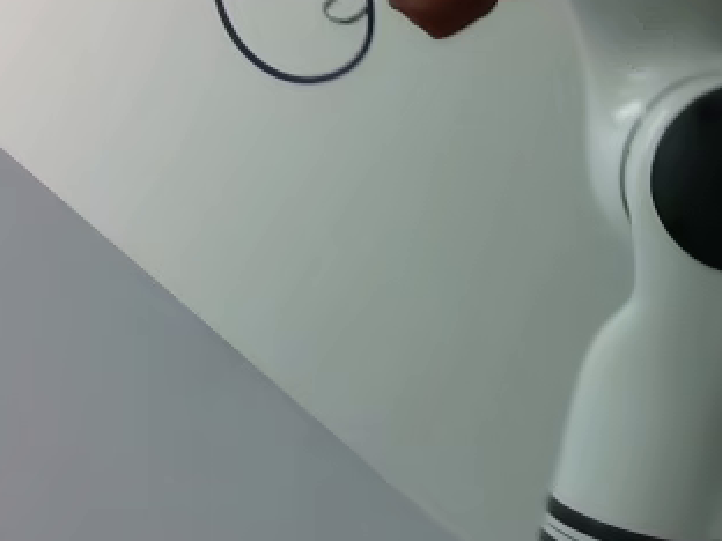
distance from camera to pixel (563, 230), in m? 2.733
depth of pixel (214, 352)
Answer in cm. 91.9
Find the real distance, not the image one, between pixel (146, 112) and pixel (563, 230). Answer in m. 0.851
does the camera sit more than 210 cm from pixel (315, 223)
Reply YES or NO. YES.
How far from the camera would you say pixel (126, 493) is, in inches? 35.5
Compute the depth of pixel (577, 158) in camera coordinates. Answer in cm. 272.3
